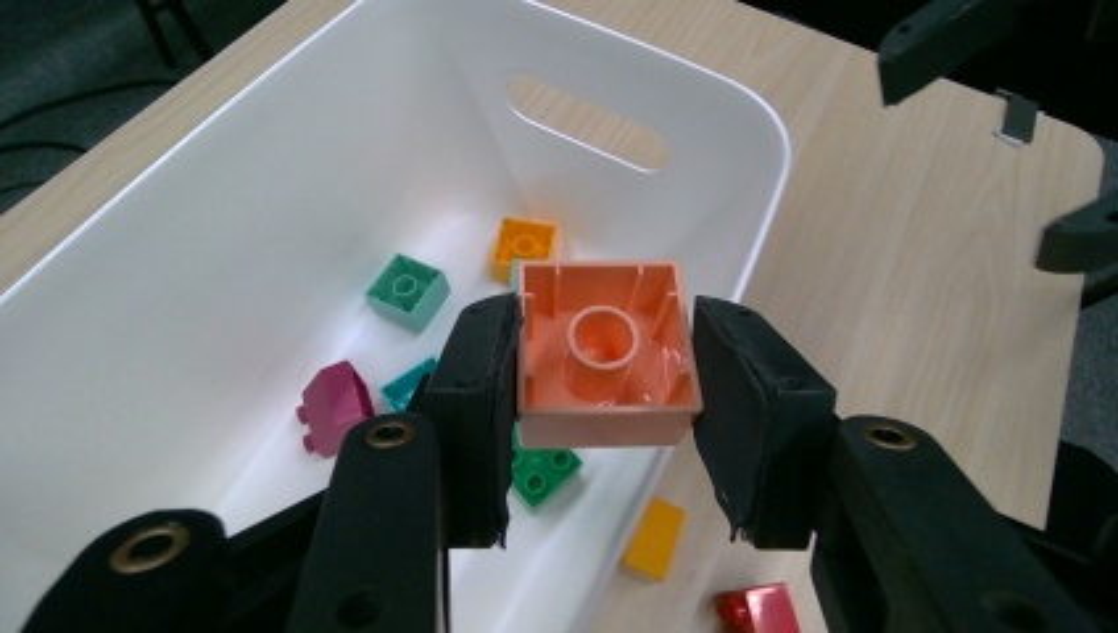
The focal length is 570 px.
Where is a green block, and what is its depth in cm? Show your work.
Location: (410, 291)
Endpoints: (389, 318), (427, 267)
Apparent size = √((427 − 389)² + (318 − 267)²) = 64 px
True size ≈ 3.4 cm
Distance from the camera = focal length × true size ÷ apparent size = 570 × 3.4 ÷ 64 = 30.3 cm
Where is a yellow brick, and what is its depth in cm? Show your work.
Location: (649, 552)
Endpoints: (640, 577), (671, 504)
Apparent size = √((671 − 640)² + (577 − 504)²) = 79 px
True size ≈ 3.3 cm
Distance from the camera = focal length × true size ÷ apparent size = 570 × 3.3 ÷ 79 = 23.8 cm
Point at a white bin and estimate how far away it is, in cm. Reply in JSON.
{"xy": [370, 159], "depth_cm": 27.3}
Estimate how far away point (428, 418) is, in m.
0.073
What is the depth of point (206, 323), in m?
0.229
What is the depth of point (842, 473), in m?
0.067
